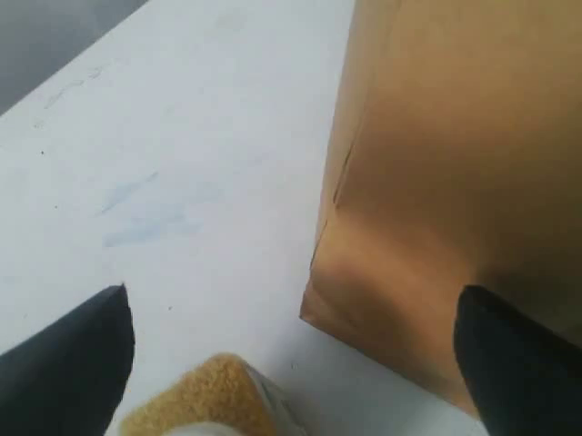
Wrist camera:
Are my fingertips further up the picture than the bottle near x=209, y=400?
Yes.
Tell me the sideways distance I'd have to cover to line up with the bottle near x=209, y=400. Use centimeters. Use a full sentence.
To line the gripper up with the bottle near x=209, y=400, it needs to move 3.0 centimeters to the left.
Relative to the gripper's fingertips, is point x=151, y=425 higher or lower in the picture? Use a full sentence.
In the picture, point x=151, y=425 appears lower than the gripper's fingertips.
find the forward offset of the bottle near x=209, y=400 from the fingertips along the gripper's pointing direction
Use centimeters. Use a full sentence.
Along the tool axis, the bottle near x=209, y=400 sits beyond the tool tip by 2.4 centimeters.
